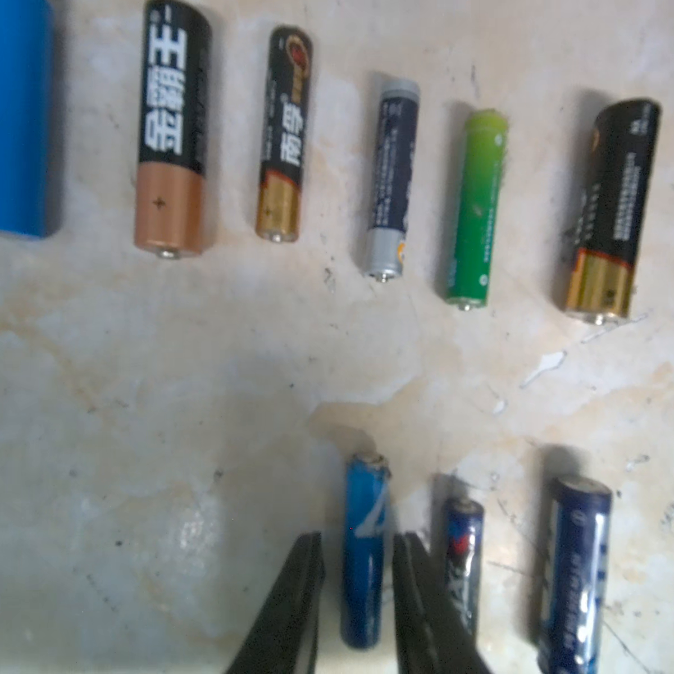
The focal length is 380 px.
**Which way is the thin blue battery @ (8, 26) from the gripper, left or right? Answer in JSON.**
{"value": "left"}

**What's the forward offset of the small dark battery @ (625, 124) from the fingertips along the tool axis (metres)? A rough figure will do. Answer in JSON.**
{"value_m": 0.04}

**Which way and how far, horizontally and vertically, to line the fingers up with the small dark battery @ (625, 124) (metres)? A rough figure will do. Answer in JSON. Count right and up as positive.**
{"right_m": 0.06, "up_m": 0.09}

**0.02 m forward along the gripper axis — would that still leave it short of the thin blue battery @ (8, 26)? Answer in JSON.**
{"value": true}

